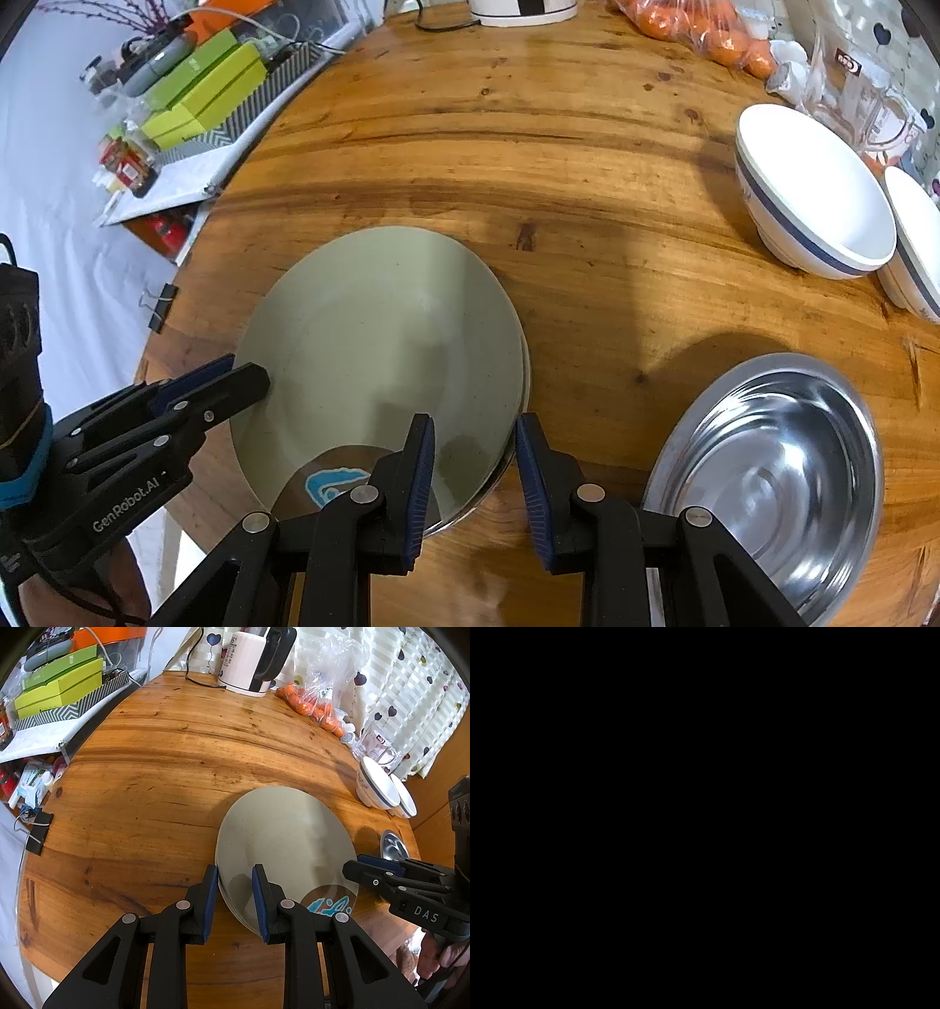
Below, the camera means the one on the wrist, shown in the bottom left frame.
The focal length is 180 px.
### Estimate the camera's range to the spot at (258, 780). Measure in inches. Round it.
9 in

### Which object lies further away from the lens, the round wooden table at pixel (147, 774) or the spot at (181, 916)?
the round wooden table at pixel (147, 774)

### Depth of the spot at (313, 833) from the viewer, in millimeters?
179 mm

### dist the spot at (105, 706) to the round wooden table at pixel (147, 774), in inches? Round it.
13 in

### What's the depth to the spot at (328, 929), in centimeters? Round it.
6 cm

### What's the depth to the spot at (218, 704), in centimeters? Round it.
31 cm

